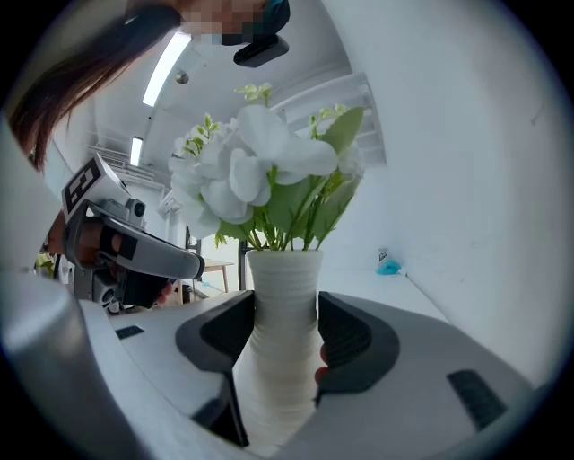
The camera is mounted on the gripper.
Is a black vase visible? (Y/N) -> N
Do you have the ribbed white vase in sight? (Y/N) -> Y
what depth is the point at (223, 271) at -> 141.6cm
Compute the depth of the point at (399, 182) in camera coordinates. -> 62.5cm
